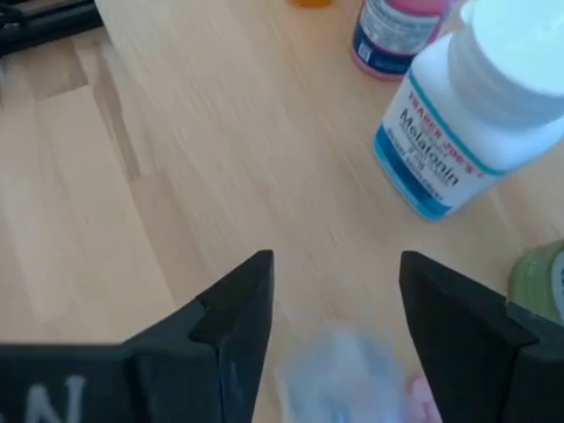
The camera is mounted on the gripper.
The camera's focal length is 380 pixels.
camera to the small pale bottle at pixel <328, 360> distance pls
Measure in mm. Leave out the unit.
142

Estimate the distance from the camera to the spot at <369, 203>. Measure in mm. Leave out the unit.
164

Who is nearer to the camera, the spot at <410, 53> or the spot at <14, 155>?
spot at <410, 53>

Do you think the spot at <323, 115> or the spot at <125, 178> is closer to the camera?
spot at <323, 115>

Depth-wise, how much farther is the spot at <210, 166> than the spot at <462, 132> (mm)? Leave out the unit.
57

Find the distance between the spot at <210, 166> and the spot at <369, 203>. Measure in mm. Leave out the unit.
71

